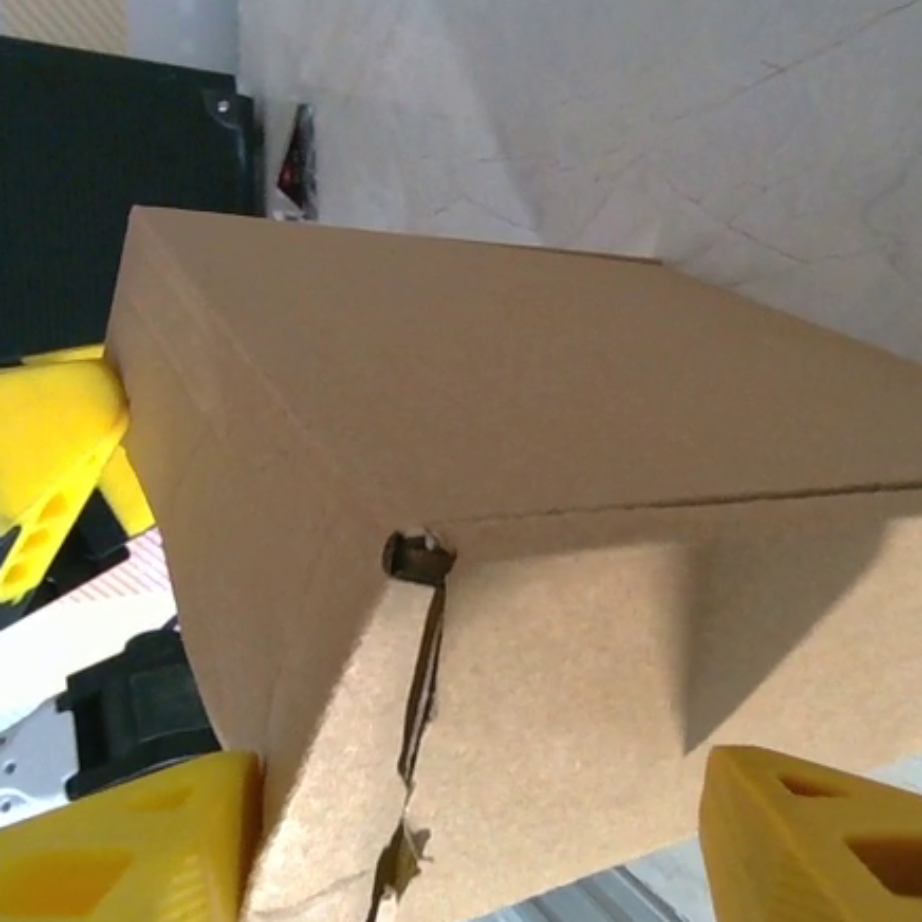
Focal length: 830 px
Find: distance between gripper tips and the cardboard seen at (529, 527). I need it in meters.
0.035
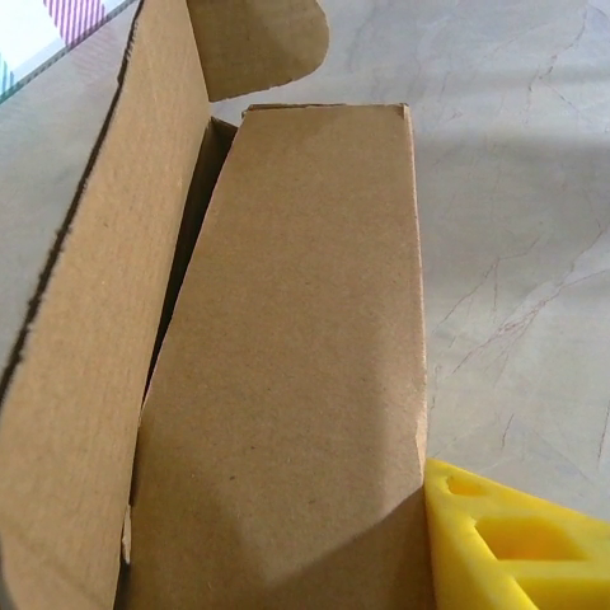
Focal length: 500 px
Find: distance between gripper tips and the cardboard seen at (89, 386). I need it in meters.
0.045
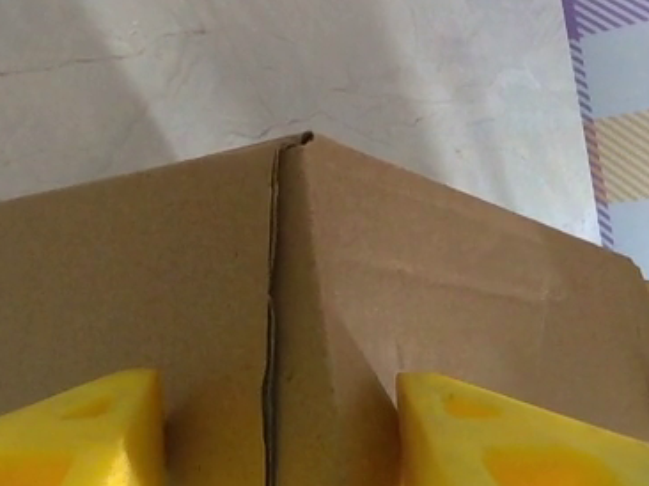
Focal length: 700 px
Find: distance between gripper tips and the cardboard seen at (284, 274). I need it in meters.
0.019
